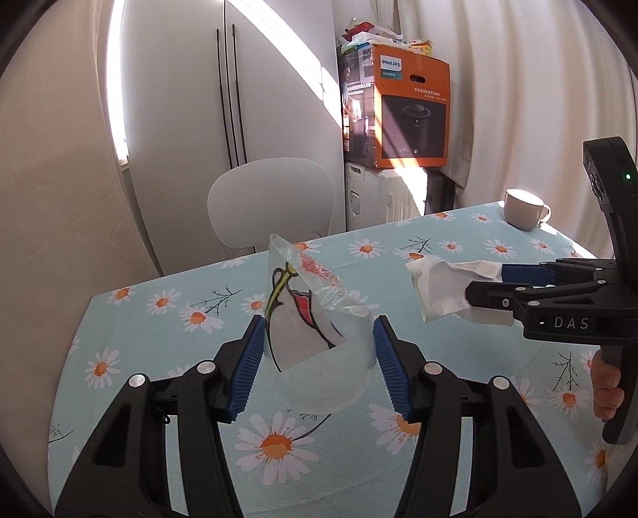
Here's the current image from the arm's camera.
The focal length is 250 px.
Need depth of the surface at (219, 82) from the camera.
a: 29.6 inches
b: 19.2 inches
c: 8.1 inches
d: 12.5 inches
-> a
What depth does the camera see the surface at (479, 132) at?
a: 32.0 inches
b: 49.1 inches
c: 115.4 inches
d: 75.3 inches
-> a
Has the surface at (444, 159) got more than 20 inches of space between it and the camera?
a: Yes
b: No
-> a
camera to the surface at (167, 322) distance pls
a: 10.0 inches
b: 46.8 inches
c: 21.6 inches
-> a
